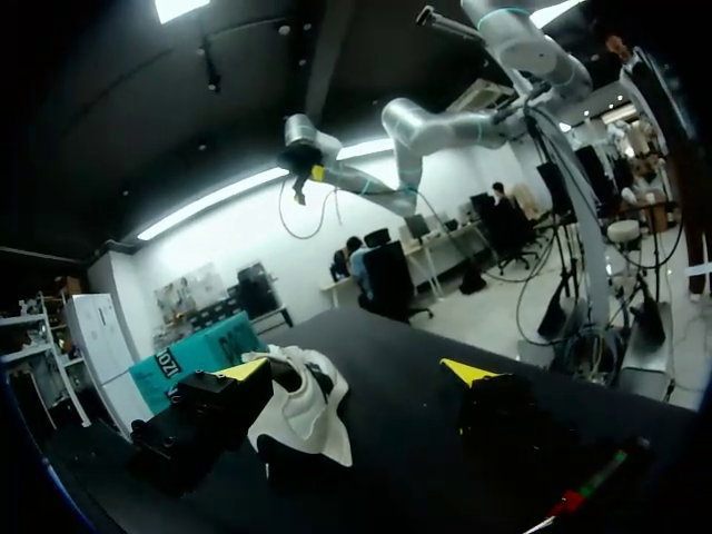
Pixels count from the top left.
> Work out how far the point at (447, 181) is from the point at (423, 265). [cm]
Straight line: 185.1cm.
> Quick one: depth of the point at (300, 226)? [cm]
About 334.6cm from the camera.
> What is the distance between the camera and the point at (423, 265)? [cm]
Looks like 354.4cm.
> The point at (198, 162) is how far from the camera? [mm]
I'd estimate 2676mm.
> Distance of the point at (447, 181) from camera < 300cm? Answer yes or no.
no
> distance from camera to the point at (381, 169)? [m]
3.722m.
